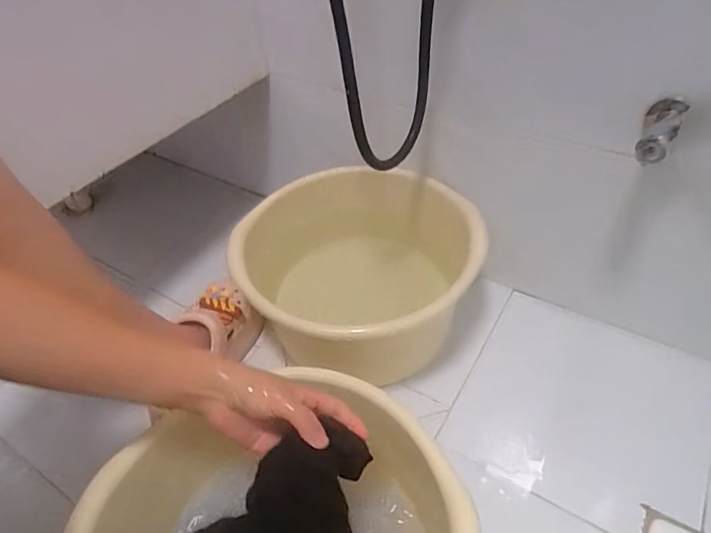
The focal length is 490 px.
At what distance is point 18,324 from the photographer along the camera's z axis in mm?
356

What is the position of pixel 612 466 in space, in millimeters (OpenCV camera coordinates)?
(320, 249, 606)

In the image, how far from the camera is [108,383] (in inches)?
15.36

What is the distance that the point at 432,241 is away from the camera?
2.620 ft

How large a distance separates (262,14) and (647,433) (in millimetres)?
900

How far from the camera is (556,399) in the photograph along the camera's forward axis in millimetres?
689

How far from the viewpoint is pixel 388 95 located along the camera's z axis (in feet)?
3.533

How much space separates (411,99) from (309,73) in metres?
0.289

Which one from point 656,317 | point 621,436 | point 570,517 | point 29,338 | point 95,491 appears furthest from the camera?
point 656,317

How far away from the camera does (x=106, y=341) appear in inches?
15.32

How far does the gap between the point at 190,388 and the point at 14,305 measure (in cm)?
14.2

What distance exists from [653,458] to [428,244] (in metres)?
0.420

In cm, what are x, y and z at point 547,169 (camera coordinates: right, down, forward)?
(28.6, -14.6, 72.8)

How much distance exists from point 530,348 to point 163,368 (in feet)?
1.827

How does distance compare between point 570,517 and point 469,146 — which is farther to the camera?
point 469,146

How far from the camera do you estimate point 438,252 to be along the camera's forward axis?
0.799 m

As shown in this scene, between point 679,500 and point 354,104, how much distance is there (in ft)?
1.948

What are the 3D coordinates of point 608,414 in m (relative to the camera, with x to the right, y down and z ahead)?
(0.341, 0.199, 0.655)

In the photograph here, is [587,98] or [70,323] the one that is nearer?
[70,323]

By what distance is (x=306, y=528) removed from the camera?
0.481 metres

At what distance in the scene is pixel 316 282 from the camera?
834 mm

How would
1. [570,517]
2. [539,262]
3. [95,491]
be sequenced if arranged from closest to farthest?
[95,491]
[570,517]
[539,262]
